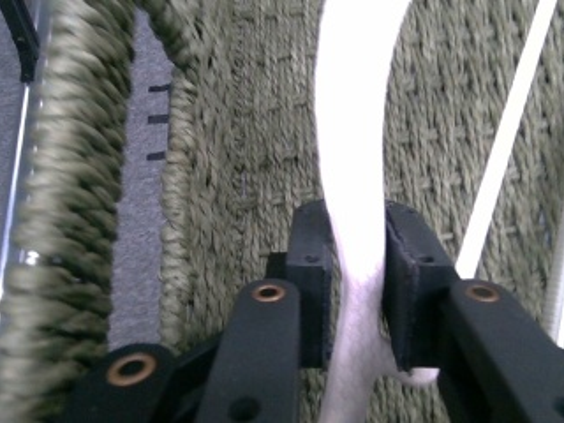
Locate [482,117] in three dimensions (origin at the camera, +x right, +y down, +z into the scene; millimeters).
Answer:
(93, -44, 171)

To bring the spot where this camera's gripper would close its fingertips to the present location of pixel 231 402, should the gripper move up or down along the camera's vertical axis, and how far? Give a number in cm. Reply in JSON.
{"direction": "down", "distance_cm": 1.6}

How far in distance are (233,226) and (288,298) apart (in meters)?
0.095

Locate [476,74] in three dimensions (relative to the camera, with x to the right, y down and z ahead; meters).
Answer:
(0.093, -0.065, 0.175)

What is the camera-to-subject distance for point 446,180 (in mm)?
162

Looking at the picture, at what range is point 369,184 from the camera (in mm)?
76

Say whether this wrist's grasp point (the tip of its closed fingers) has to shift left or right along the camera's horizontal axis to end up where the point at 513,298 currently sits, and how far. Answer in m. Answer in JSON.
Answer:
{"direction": "right", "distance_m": 0.023}

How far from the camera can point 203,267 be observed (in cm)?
11.7

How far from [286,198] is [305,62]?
7.1cm

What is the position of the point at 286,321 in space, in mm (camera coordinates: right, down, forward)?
(1, 18, 64)

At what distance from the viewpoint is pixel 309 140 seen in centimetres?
17.7

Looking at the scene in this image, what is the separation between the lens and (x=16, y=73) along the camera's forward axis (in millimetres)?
1080

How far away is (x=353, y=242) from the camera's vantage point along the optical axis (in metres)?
0.080

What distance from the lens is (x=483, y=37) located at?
18.0 centimetres

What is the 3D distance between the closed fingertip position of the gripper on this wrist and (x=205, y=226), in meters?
0.044

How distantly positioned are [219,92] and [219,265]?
66 millimetres

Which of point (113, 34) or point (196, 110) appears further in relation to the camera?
point (196, 110)

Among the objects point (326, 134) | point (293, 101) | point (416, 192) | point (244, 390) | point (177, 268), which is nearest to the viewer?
point (244, 390)

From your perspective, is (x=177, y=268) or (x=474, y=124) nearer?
(x=177, y=268)

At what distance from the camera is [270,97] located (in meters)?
0.186

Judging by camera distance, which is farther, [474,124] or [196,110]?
[474,124]

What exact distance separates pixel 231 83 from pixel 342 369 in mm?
136

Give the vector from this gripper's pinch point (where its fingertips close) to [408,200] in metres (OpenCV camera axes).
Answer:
(0.036, -0.012, 0.051)

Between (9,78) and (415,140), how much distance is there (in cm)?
124.1

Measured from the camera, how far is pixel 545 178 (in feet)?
0.520

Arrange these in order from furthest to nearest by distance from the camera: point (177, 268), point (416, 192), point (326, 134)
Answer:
point (416, 192), point (177, 268), point (326, 134)

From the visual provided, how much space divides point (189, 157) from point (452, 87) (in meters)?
0.133
